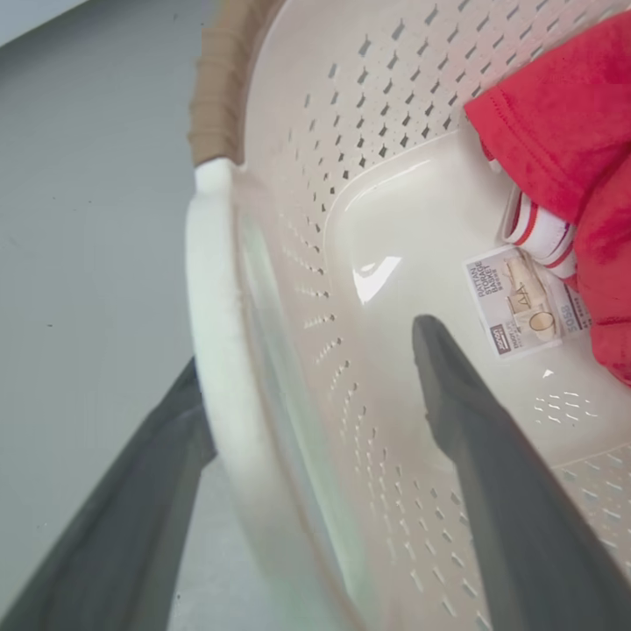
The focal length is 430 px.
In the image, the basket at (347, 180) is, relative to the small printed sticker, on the left.
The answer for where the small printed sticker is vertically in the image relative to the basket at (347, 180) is down.
